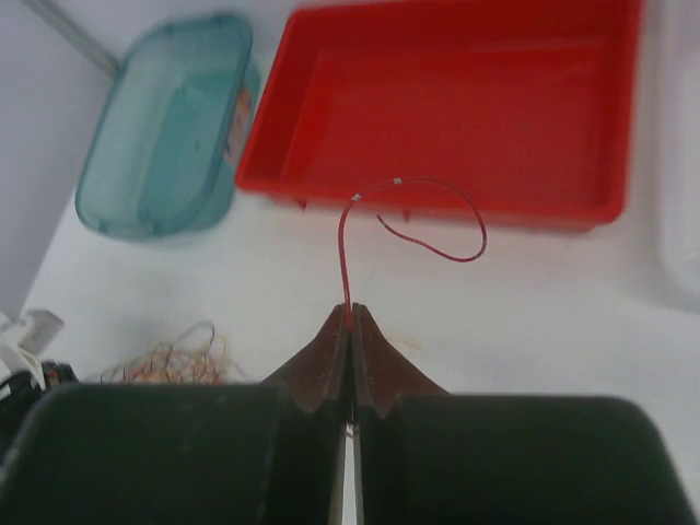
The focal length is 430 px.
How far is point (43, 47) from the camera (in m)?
0.754
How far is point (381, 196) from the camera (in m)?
0.486
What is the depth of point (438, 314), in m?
0.495
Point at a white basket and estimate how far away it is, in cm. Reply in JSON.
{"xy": [679, 174], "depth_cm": 44.7}
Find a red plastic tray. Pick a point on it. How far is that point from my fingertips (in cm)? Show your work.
Where the fingertips would meet: at (347, 315), depth ≈ 14.9 cm
Red plastic tray: at (499, 98), depth ≈ 55.7 cm
Forward = object depth − fingertip depth = 55.7 − 14.9 = 40.8 cm
Right of the fingertips ≈ 19.6 cm
Down from the fingertips ≈ -23.7 cm
Distance = √(forward² + right² + down²) = √(40.8² + 19.6² + (-23.7)²) = 51.1 cm
